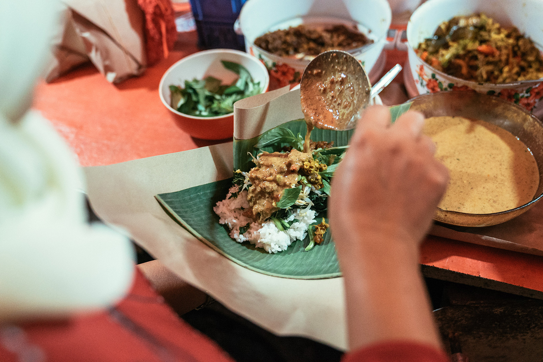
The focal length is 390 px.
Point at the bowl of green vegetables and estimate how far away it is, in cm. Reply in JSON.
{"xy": [210, 90], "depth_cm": 58.0}
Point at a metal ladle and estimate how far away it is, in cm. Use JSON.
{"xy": [337, 89], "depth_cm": 43.3}
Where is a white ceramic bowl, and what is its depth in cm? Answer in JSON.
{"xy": [202, 71], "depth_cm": 59.2}
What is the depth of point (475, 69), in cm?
53.1
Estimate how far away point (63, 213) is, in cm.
22.6
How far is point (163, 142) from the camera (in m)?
0.556
